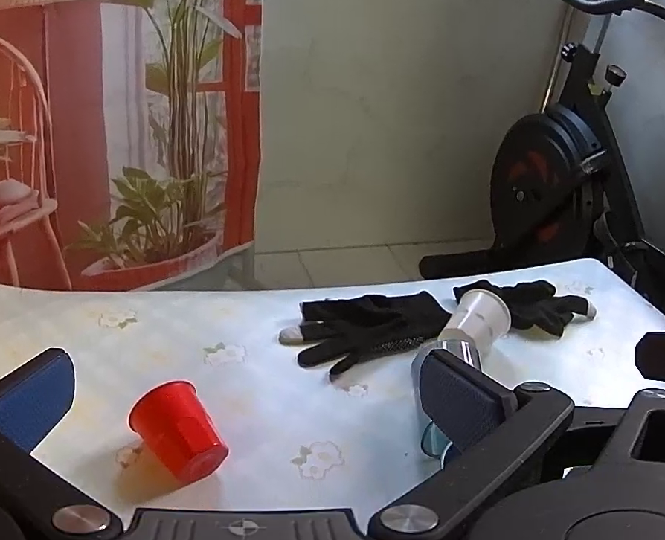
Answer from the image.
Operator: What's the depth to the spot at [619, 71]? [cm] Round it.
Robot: About 114 cm
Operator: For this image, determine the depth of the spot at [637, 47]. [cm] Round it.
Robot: About 132 cm
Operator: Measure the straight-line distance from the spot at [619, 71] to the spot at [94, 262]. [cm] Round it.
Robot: About 126 cm
